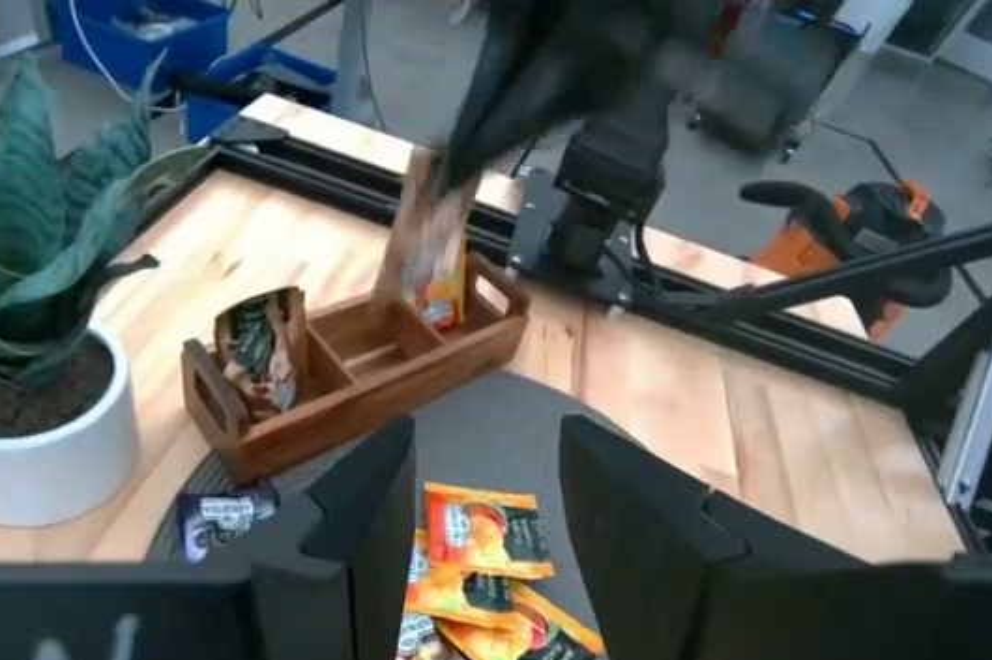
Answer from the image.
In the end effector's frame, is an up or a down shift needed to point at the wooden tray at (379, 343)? In the tool frame, pointing straight at the wooden tray at (379, 343) requires the gripper to move down.
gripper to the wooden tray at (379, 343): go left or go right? Aligning the TCP with the wooden tray at (379, 343) requires a shift to the left.
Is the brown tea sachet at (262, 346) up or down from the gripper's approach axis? To aim directly at the brown tea sachet at (262, 346), the end effector must shift, in its own frame, down.
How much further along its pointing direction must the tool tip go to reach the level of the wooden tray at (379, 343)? The gripper's remaining advance to be level with the wooden tray at (379, 343) is 0.345 metres.
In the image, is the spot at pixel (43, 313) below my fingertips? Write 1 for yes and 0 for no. 0.
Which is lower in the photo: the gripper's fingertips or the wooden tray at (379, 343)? The gripper's fingertips are lower in the photo.
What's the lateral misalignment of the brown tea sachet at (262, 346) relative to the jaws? The left-right offset of the brown tea sachet at (262, 346) with respect to the end effector is 0.115 metres left.
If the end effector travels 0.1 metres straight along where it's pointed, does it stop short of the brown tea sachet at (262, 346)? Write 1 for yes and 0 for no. 1
